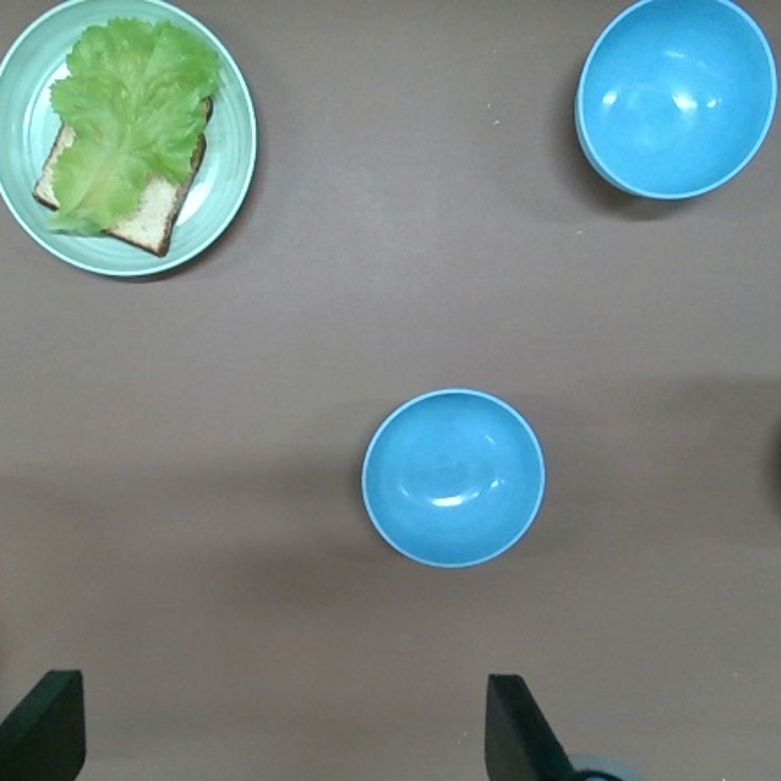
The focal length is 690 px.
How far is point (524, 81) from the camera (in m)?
0.506
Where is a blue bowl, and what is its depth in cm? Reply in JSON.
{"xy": [676, 92], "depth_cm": 50.0}
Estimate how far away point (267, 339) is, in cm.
54.0
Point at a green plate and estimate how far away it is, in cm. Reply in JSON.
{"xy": [22, 124], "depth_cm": 50.7}
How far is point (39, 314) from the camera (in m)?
0.540
